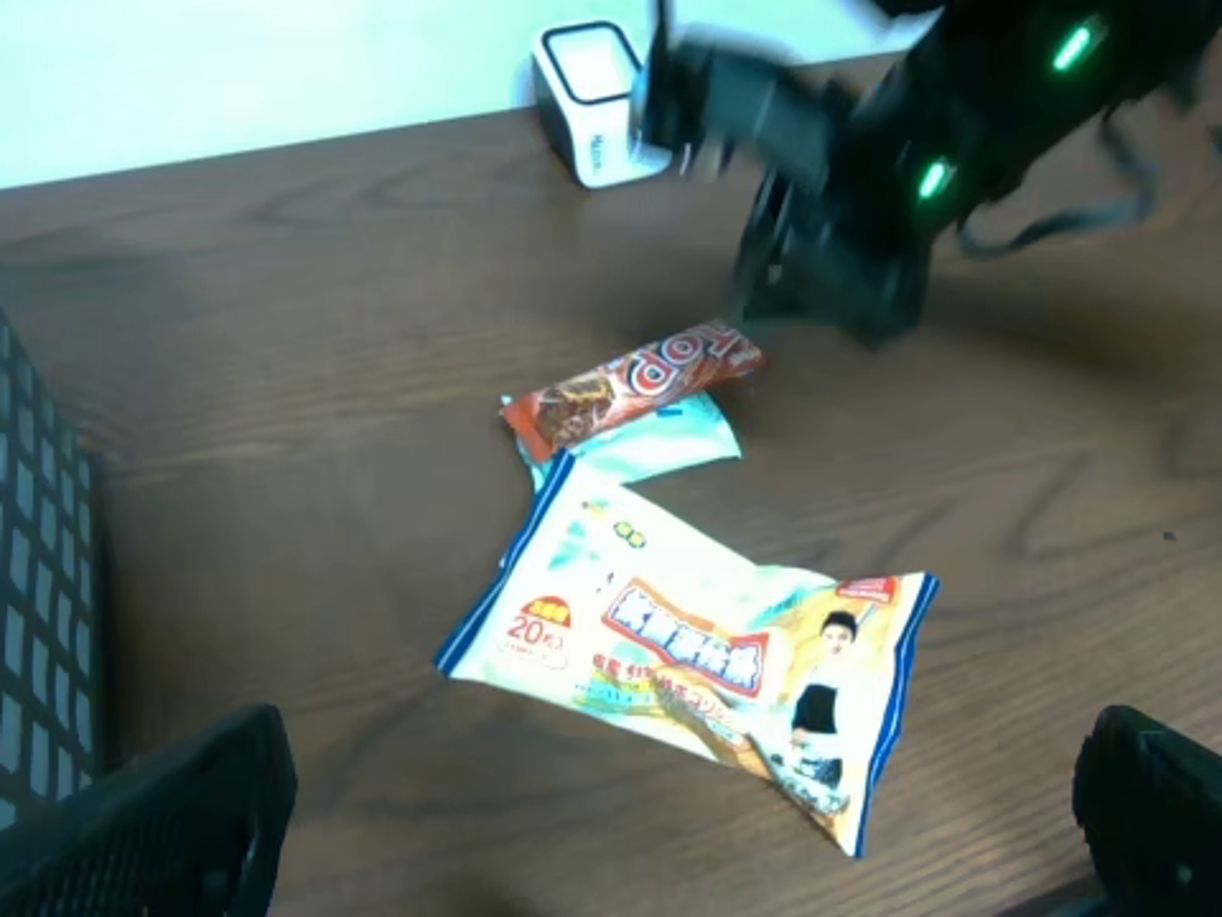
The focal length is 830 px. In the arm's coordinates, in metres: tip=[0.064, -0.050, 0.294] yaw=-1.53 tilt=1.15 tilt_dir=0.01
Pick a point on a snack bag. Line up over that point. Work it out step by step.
Snack bag: at (737, 658)
Spot straight below the gripper: below the picture
Gap right in the picture ~ 0.046 m
Gap up in the picture ~ 0.146 m
Picture right, in the arm's axes = (cos(yaw), sin(yaw)) = (cos(-1.53), sin(-1.53)) = (0.041, -0.999)
Picture up, in the arm's axes = (-sin(yaw), cos(yaw)) = (0.999, 0.041)
Move = gap right * picture right + gap up * picture up = 0.046 * (0.041, -0.999) + 0.146 * (0.999, 0.041) = (0.148, -0.040) m
Goal = tip + move = (0.064, -0.050) + (0.148, -0.040) = (0.212, -0.090) m
Distance to move = sqrt(0.148**2 + (-0.040)**2) = 0.153 m
Already lined up (within 0.02 m)? 0.153 >= 0.02, so no
